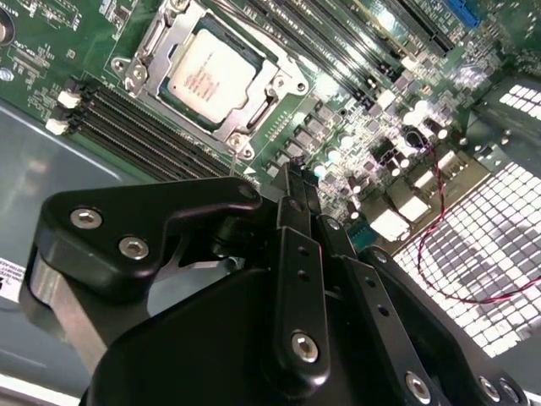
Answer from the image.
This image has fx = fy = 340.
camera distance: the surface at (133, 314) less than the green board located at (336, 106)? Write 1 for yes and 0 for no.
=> 1
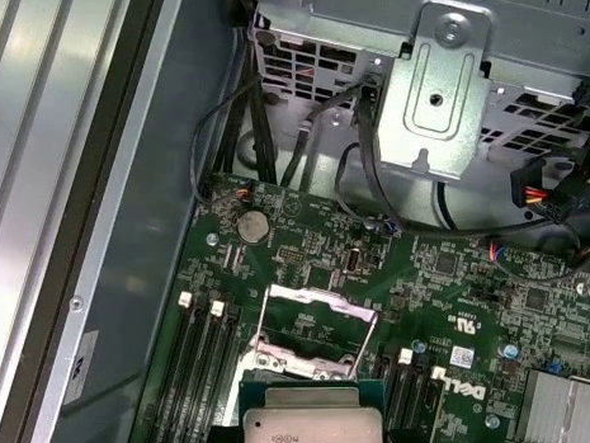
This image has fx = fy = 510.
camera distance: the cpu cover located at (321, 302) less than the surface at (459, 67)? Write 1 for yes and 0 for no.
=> 0
